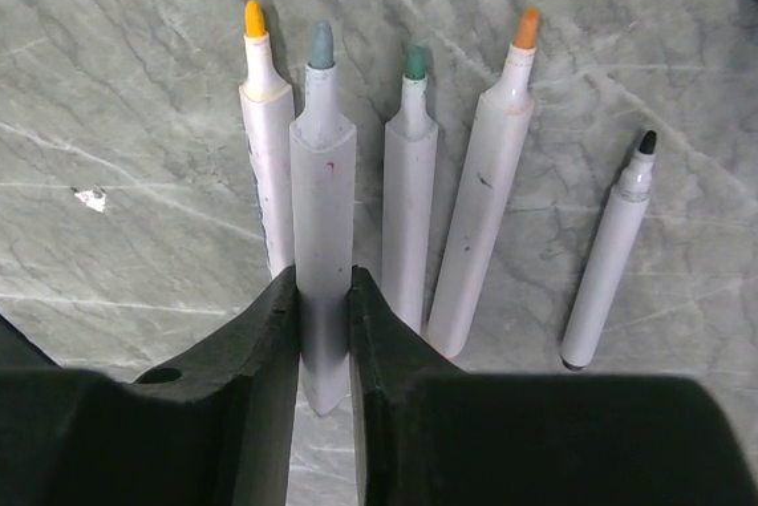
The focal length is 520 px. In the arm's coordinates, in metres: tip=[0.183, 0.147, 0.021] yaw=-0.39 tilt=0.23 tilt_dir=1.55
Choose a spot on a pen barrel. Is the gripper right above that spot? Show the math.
Pen barrel: pixel (623, 215)
Where the gripper would land: (324, 278)
Gap right in the picture ≈ 0.077 m
Gap up in the picture ≈ 0.024 m
Picture right, in the arm's axes = (cos(yaw), sin(yaw)) = (cos(-0.39), sin(-0.39)) = (0.925, -0.380)
Picture up, in the arm's axes = (-sin(yaw), cos(yaw)) = (0.380, 0.925)
Move = gap right · picture right + gap up · picture up = 0.077 · (0.925, -0.380) + 0.024 · (0.380, 0.925) = (0.080, -0.007) m
Goal = tip + move = (0.183, 0.147) + (0.080, -0.007) = (0.263, 0.140) m
Length of the move = √(0.080² + (-0.007)²) = 0.080 m
Lined up (within 0.02 m)? 0.080 ≥ 0.02, so no
